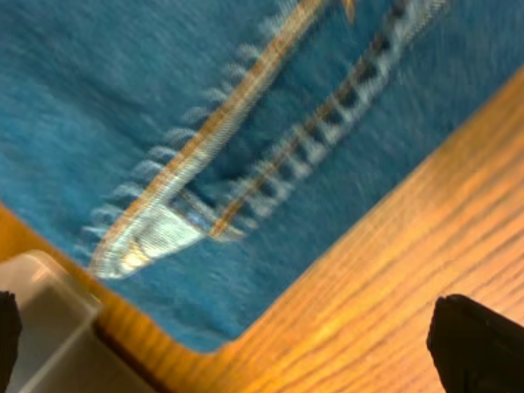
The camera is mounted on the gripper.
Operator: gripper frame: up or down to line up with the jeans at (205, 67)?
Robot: up
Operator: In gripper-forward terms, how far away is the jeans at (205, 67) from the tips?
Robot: 108 mm
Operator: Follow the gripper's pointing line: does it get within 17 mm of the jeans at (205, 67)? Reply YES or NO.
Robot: NO
